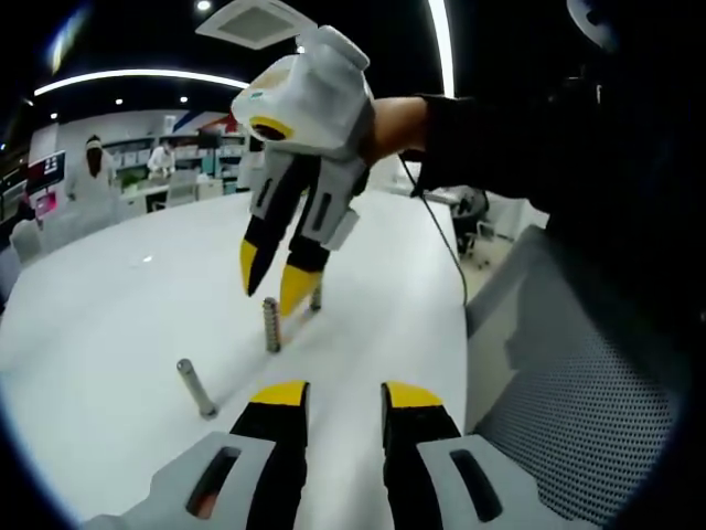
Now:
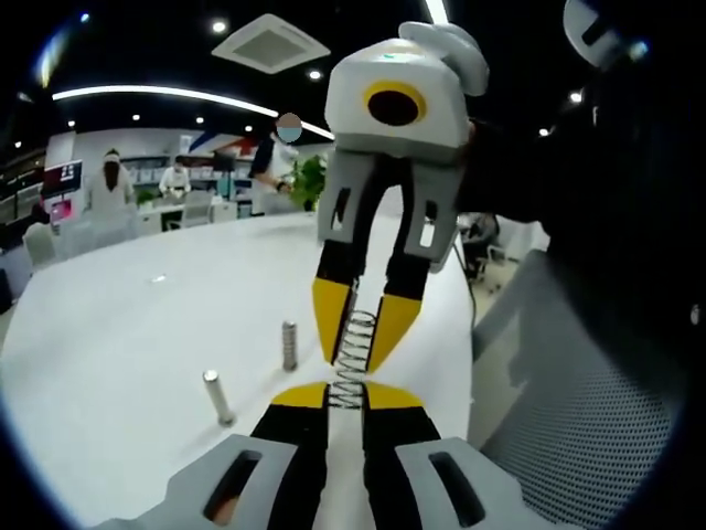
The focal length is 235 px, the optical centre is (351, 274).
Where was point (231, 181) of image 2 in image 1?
[216, 158]
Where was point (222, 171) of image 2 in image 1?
[207, 149]
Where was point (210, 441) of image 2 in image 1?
[193, 431]
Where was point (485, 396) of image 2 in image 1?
[480, 378]
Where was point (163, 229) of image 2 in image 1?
[148, 210]
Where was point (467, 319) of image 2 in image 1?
[459, 297]
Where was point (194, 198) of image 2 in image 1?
[179, 177]
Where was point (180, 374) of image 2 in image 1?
[161, 363]
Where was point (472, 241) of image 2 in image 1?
[462, 216]
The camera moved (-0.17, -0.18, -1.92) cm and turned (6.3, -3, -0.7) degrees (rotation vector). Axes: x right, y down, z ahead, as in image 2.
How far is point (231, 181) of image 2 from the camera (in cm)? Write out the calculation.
Match in image 1: (216, 158)
Lens distortion: too large to triangulate
Depth ≈ 378.6 cm
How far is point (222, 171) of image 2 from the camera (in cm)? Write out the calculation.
Match in image 1: (207, 149)
Lens distortion: too large to triangulate
Depth ≈ 368.4 cm
